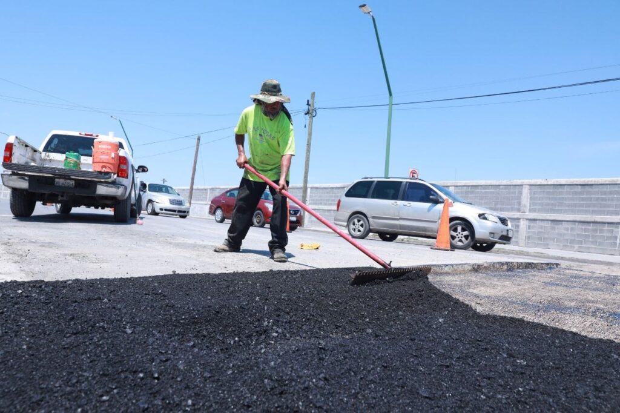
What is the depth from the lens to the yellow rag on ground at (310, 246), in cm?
661.7
